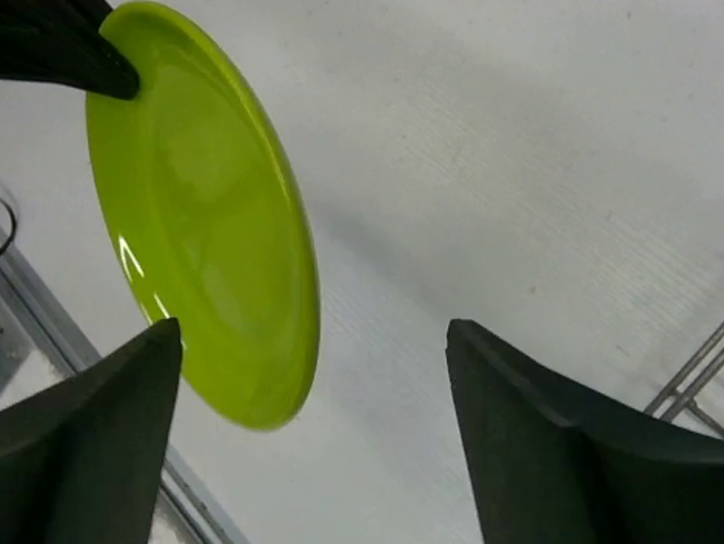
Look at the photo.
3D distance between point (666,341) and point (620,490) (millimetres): 326
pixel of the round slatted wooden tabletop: not in view
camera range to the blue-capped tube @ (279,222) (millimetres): not in this picture
